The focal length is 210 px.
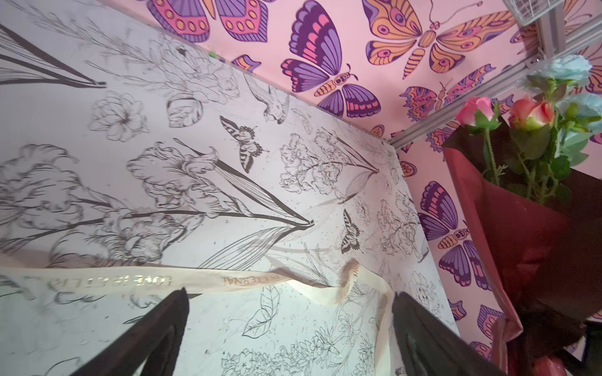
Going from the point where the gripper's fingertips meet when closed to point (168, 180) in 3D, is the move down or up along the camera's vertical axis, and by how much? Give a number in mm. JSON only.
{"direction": "up", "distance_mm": 55}

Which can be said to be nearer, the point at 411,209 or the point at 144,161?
the point at 144,161

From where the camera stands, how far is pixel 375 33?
42.9 centimetres

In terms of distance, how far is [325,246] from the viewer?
14.76 inches

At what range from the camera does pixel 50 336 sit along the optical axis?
0.164 meters

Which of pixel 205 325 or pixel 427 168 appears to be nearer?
pixel 205 325

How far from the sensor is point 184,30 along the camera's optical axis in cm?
36.9

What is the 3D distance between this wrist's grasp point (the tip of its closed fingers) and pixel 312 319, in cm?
25.2

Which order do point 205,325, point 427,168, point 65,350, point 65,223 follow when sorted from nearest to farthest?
point 65,350, point 65,223, point 205,325, point 427,168

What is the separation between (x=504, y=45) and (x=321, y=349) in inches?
28.75

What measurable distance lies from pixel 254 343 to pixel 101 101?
31.9cm

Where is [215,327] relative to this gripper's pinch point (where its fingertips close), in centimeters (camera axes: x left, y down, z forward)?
(7.9, 9.6, 13.7)

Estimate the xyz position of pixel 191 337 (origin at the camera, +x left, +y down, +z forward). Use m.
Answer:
(0.099, 0.147, 0.216)

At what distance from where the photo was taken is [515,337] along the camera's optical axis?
9.94 inches

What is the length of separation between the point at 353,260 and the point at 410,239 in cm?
26.7

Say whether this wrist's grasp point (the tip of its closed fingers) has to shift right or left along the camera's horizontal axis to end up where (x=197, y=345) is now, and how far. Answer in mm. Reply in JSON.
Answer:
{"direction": "left", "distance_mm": 92}

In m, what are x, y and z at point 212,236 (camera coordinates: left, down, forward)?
(0.096, 0.062, 0.265)

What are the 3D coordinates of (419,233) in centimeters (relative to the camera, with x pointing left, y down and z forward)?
(-38.6, 13.7, 62.2)

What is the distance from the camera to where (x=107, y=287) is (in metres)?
0.191

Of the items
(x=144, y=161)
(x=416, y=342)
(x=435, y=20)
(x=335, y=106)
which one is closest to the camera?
(x=416, y=342)

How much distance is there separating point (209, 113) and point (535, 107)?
20.29 inches

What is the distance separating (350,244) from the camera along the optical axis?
0.417m

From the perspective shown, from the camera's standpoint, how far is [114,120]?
9.72 inches

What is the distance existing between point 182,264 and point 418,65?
0.626m

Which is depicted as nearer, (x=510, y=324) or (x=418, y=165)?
(x=510, y=324)

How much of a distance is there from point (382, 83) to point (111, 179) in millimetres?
589

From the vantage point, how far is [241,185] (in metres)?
0.318
